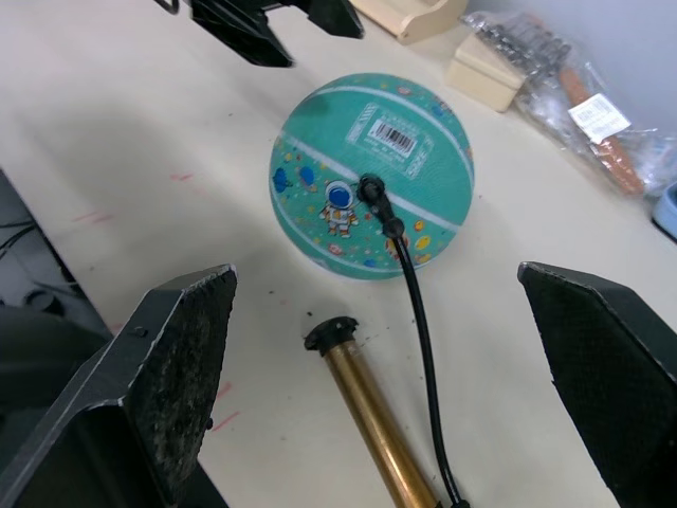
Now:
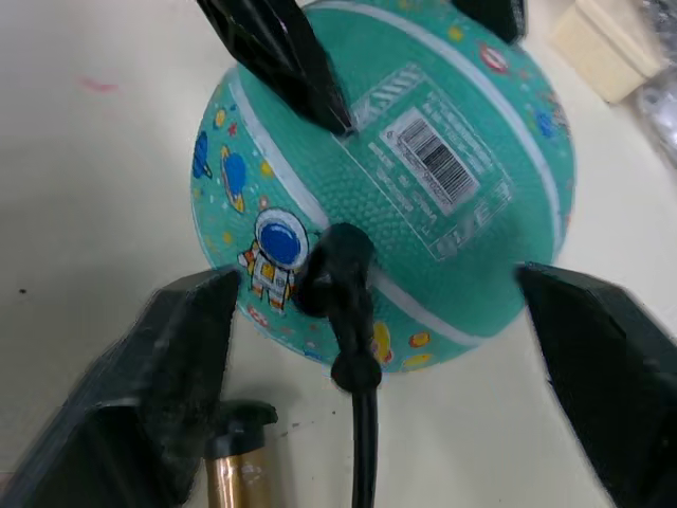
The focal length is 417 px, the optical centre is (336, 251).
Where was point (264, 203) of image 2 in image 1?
[327, 181]
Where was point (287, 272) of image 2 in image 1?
[346, 210]
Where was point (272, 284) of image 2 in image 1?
[340, 220]
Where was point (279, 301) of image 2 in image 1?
[346, 228]
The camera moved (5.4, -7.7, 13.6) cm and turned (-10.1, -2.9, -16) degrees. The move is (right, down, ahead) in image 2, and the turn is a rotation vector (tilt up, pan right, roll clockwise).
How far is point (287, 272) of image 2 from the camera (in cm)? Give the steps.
Match in image 1: (346, 210)
Lens distortion: small
Without the rotation = (346, 210) rotated by (10.1, 2.9, 16) degrees = (389, 142)
Parallax in y = 142 - 272 = -130 px
Pixels from centre = 142 - 251 = -109 px
Depth = (focal length * move down - pixels from centre * move ahead) / parallax = (417 * (-7.7) - (-109) * 13.6) / (-130) = (-3210.9 - (-1482.4)) / (-130) = -1728.5 / (-130) = 13.3 cm
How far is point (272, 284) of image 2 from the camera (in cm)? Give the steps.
Match in image 1: (340, 220)
Lens distortion: small
Without the rotation = (340, 220) rotated by (10.1, 2.9, 16) degrees = (380, 151)
Parallax in y = 151 - 284 = -133 px
Pixels from centre = 151 - 251 = -100 px
Depth = (focal length * move down - pixels from centre * move ahead) / parallax = (417 * (-7.7) - (-100) * 13.6) / (-133) = (-3210.9 - (-1360)) / (-133) = -1850.9 / (-133) = 13.9 cm
